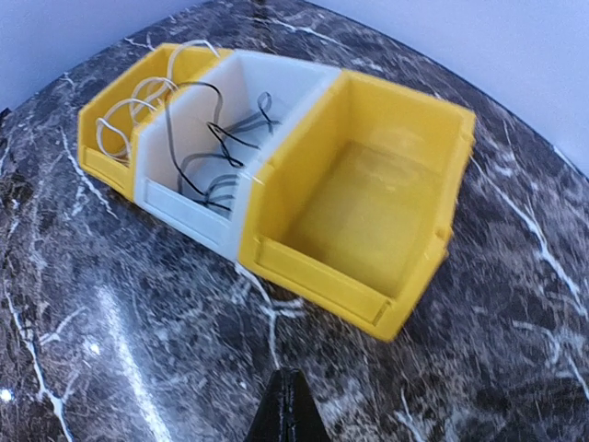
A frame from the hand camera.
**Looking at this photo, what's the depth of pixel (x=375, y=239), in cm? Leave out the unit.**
24.9

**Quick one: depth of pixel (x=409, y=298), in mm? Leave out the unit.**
169

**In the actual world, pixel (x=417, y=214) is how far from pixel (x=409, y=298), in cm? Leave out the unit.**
10.9

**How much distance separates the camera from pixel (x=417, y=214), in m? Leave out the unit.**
0.256

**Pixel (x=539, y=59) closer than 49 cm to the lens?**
Yes

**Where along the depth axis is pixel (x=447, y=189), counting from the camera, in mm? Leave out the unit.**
178

